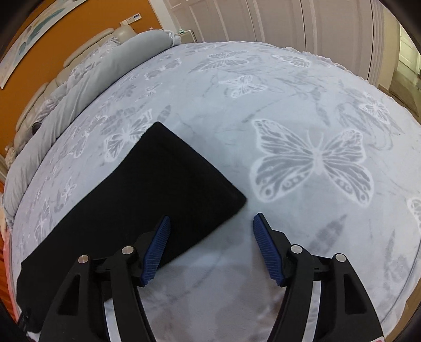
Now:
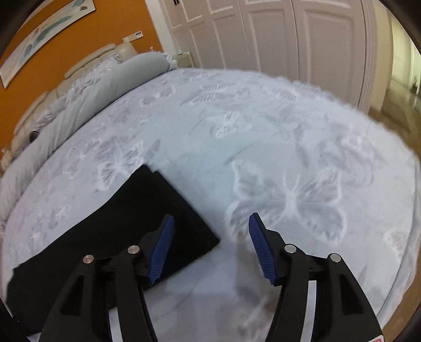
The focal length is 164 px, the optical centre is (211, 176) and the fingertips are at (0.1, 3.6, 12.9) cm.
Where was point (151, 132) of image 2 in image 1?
[160, 99]
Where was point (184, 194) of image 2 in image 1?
[202, 153]
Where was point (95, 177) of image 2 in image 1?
[101, 151]
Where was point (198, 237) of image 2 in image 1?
[216, 204]
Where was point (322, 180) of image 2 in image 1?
[346, 139]
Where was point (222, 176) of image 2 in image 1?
[242, 133]
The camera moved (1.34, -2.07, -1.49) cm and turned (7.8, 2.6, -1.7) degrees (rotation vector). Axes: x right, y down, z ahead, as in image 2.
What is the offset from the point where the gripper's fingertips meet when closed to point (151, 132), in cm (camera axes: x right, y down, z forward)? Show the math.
Same point in image 1: (160, 99)
Lens distortion: too large to triangulate
Depth: about 29.0 cm
Right of the camera: about -11.5 cm
Down from the camera: about -8.6 cm
Offset = (right, down, depth) - fingertips = (-11.5, -8.6, 29.0) - (0.1, 3.6, 12.9) = (-11.6, -12.2, 16.1) cm
Is that point where the fingertips would close? no
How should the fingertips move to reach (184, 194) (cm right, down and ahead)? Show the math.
Same point in image 1: (202, 153)
Lens distortion: small
Without the rotation = (202, 153) rotated by (-7.8, -2.6, 1.7) degrees = (195, 175)
Parallax in y = 175 - 194 = -19 px
Pixels from centre = 175 - 176 = -1 px
Depth = (focal length * move down - pixels from centre * move ahead) / parallax = (164 * (-2.07) - (-1) * (-1.49)) / (-19) = (-339.48 - 1.49) / (-19) = -340.97 / (-19) = 17.9 cm
Right of the camera = (x - centre x) * depth / focal length = (184 - 211) * 17.9 / 164 = -2.9 cm
Down from the camera = (y - centre y) * depth / focal length = (194 - 176) * 17.9 / 164 = 2.0 cm
Offset = (right, down, depth) - fingertips = (-2.9, 2.0, 17.9) - (0.1, 3.6, 12.9) = (-3.0, -1.6, 5.0) cm
Is that point where the fingertips would close? no
